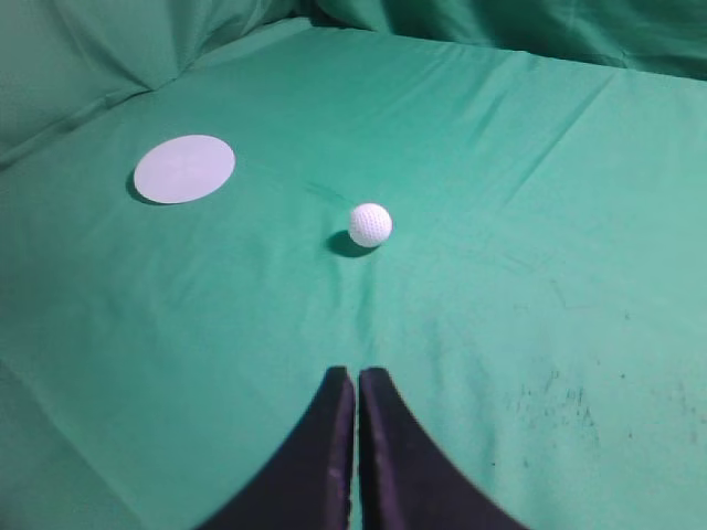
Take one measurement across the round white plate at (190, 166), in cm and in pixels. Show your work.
True span ~ 12.1 cm
Edge pixels: (135, 181), (234, 156)
Span in pixels = sqrt((234 - 135)**2 + (181 - 156)**2) = 102 px
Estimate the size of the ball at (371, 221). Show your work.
True span ~ 3.9 cm
Edge pixels: (371, 203), (371, 246)
Span in pixels = 246 - 203 = 43 px
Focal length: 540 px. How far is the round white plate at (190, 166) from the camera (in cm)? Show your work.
Distance from the camera = focal length * true span / span in pixels = 540 * 12.1 / 102 = 64.1 cm
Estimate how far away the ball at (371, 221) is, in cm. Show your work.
Distance from the camera = focal length * true span / span in pixels = 540 * 3.9 / 43 = 49.0 cm
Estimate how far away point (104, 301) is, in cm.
52.3
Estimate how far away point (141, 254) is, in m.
0.567
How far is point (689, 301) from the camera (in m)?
0.407
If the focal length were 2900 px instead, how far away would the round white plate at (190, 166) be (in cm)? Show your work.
Distance from the camera = focal length * true span / span in pixels = 2900 * 12.1 / 102 = 344.0 cm
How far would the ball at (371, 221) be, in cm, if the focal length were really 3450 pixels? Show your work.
Distance from the camera = focal length * true span / span in pixels = 3450 * 3.9 / 43 = 312.9 cm
